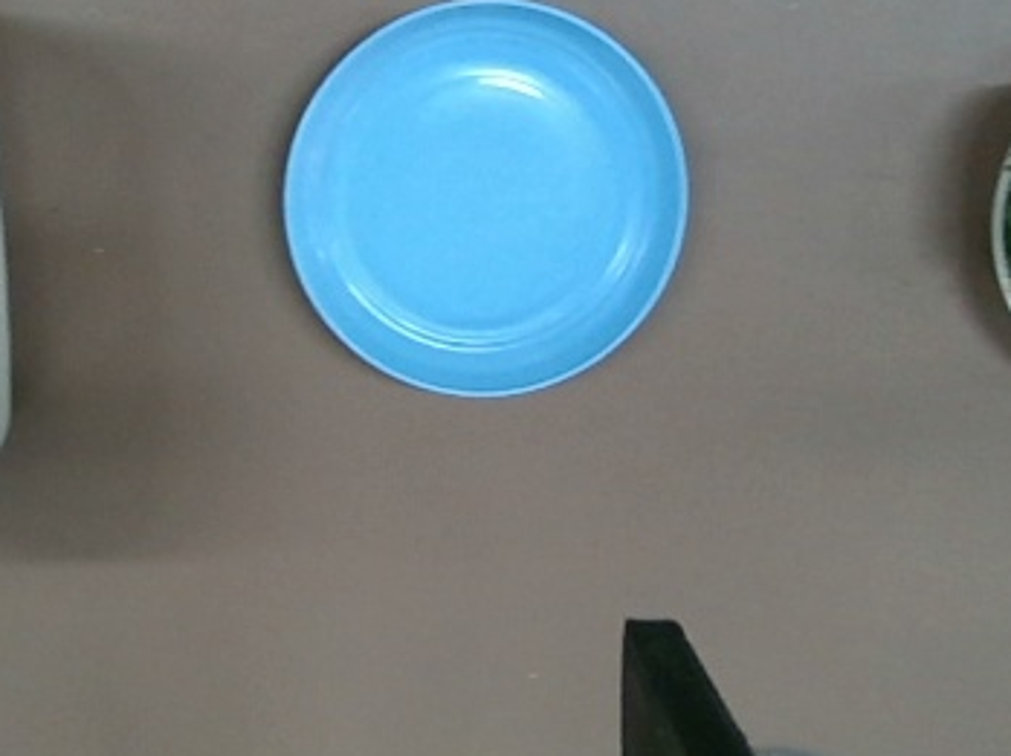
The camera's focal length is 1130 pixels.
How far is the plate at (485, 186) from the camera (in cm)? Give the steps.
Real size ≈ 19.8 cm
Edges: (285, 196), (688, 196)
Apparent size = 688 − 285 = 403 px
Depth = focal length × real size / apparent size = 1130 × 19.8 / 403 = 55.5 cm
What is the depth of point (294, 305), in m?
0.578
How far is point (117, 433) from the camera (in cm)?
58.5
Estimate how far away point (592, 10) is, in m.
0.560
